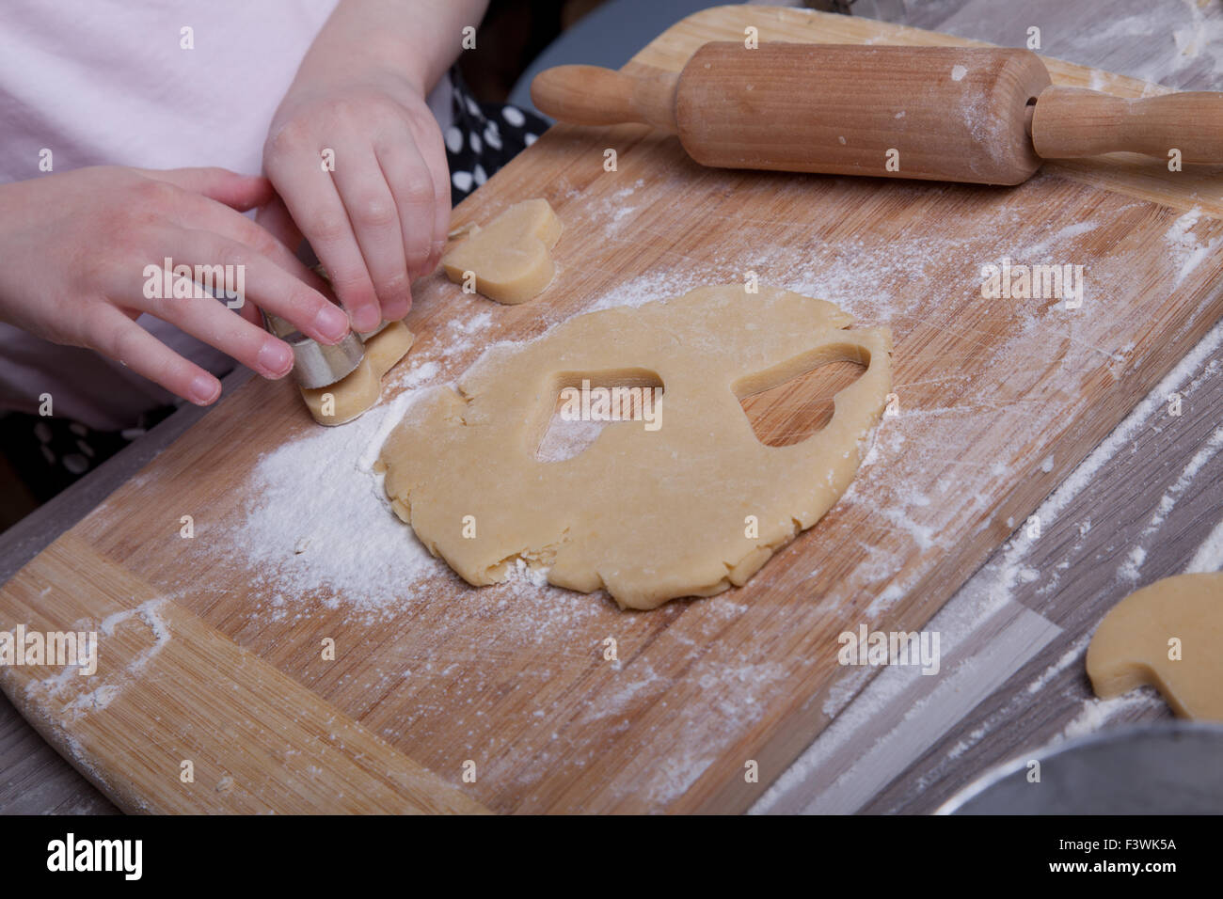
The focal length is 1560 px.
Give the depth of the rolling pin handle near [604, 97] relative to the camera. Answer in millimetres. approximately 633 millimeters
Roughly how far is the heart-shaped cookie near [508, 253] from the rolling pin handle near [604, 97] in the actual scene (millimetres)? approximately 89 millimeters
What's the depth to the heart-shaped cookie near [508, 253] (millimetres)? approximately 591 millimeters
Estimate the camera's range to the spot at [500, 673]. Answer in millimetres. approximately 489 millimeters
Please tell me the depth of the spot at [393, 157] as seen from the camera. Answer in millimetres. approximately 558 millimeters
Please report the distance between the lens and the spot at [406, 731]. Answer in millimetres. approximately 486 millimeters
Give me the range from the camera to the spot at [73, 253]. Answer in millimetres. approximately 540 millimeters
